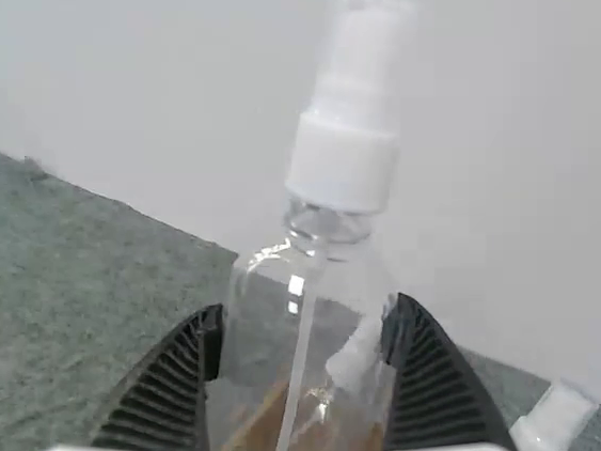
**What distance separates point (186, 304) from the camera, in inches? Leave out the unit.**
15.0

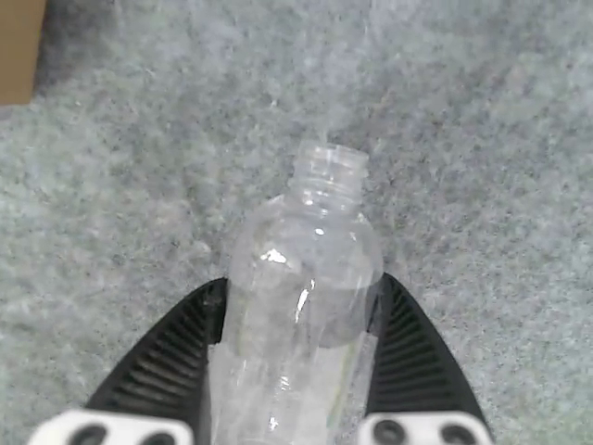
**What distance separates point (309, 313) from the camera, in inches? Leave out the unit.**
5.3

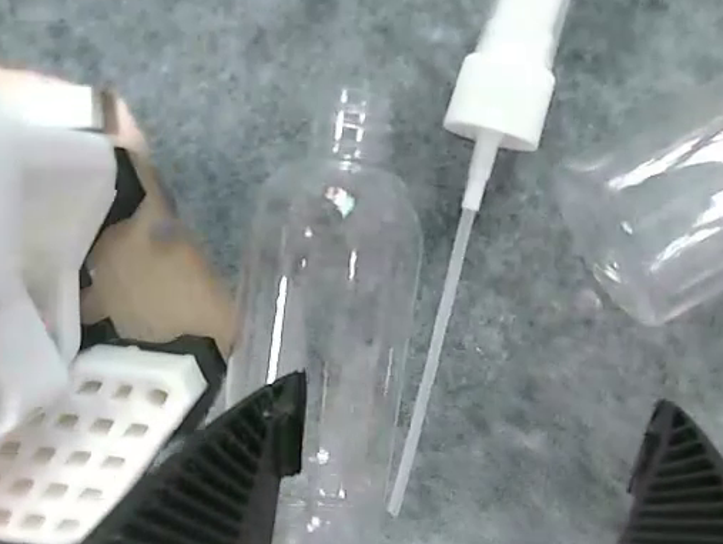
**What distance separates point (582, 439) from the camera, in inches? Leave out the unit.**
7.4

